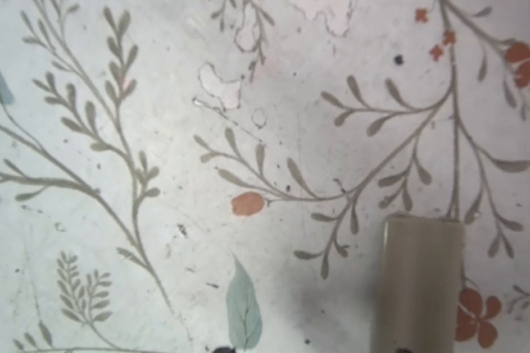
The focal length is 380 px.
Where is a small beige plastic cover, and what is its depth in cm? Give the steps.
Pixel: (424, 243)
Edges: (377, 311), (455, 319)
Span in the image = sqrt((455 - 377)^2 + (319 - 311)^2) = 78 px
True span ≈ 2.3 cm
Distance = focal length * true span / span in the image = 380 * 2.3 / 78 = 11.2 cm
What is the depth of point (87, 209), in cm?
12.2
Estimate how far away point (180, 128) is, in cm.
11.5
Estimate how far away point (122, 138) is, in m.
0.117
